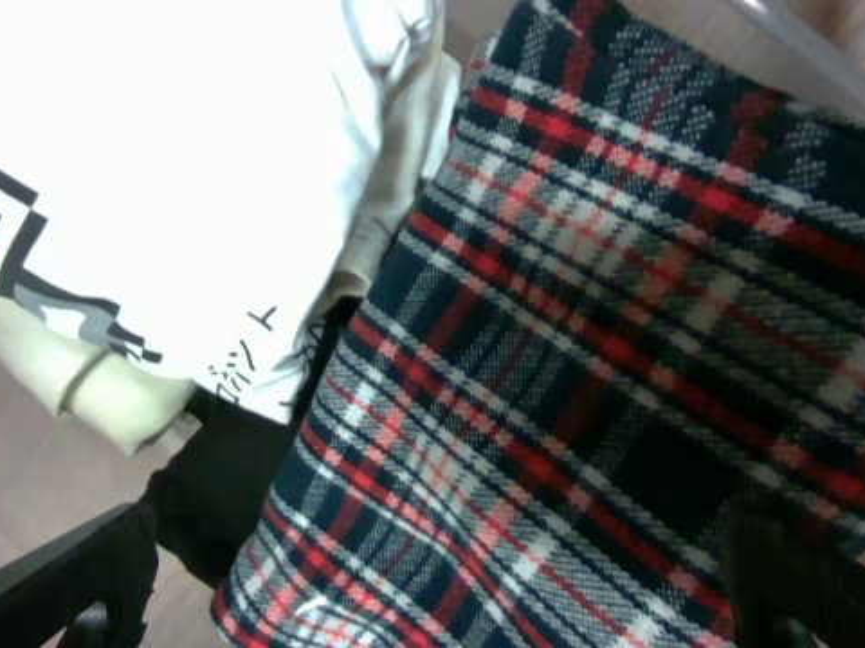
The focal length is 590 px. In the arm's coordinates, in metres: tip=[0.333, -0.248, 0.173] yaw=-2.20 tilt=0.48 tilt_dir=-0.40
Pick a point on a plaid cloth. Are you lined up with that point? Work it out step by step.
Plaid cloth: pixel (683, 332)
Spot straight below the gripper: (462, 463)
Error right in the image ≈ 0.049 m
Error up in the image ≈ 0.033 m
Image right, in the arm's axes = (cos(yaw), sin(yaw)) = (cos(-2.20), sin(-2.20)) = (-0.589, -0.808)
Image up, in the arm's axes = (-sin(yaw), cos(yaw)) = (0.808, -0.589)
Move = error right × image right + error up × image up = 0.049 × (-0.589, -0.808) + 0.033 × (0.808, -0.589) = (-0.002, -0.059) m
New position = tip + move = (0.333, -0.248) + (-0.002, -0.059) = (0.331, -0.307) m
Length of the move = √((-0.002)² + (-0.059)²) = 0.059 m
Lined up (within 0.02 m)? 0.059 ≥ 0.02, so no
